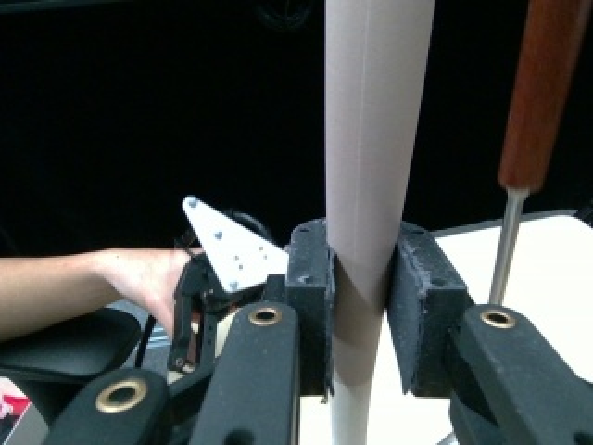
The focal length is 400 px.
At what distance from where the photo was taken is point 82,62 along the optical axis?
3.212 feet

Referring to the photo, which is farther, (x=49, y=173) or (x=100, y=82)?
(x=49, y=173)

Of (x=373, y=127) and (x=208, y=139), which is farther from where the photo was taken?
(x=208, y=139)

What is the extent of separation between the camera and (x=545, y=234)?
0.572m

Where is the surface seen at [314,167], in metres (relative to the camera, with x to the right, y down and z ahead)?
(0.054, -0.162, 1.192)

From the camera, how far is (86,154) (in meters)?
1.120

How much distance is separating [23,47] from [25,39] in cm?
1.9

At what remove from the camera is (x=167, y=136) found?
1104 mm

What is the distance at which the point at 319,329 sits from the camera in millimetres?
76

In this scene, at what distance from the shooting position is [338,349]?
0.115 m

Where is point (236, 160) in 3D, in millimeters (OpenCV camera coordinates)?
(-170, -177, 1160)

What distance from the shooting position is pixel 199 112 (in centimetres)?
107.2

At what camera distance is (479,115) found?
45.49 inches

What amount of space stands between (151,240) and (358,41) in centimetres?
132.5

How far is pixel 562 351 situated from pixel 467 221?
1.033 metres

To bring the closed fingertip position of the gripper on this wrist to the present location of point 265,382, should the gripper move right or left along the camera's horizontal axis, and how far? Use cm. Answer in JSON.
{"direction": "left", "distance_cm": 1.9}

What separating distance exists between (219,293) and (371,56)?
27.7 cm

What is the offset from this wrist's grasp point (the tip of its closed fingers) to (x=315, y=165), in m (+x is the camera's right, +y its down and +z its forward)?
(0.044, -0.173, 1.078)

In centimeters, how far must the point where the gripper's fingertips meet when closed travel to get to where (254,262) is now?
19.4

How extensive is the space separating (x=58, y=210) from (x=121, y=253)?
98.0cm

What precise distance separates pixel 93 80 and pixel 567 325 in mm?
1085

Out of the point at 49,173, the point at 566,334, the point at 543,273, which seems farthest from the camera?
the point at 49,173

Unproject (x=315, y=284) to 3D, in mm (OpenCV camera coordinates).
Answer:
(4, 11, 74)

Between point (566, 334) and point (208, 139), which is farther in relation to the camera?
point (208, 139)

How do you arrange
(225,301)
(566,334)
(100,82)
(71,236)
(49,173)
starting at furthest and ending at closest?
1. (71,236)
2. (49,173)
3. (100,82)
4. (566,334)
5. (225,301)

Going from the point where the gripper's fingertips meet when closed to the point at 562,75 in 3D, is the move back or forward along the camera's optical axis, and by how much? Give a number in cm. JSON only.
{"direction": "forward", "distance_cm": 1.9}

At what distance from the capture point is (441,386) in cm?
7.8
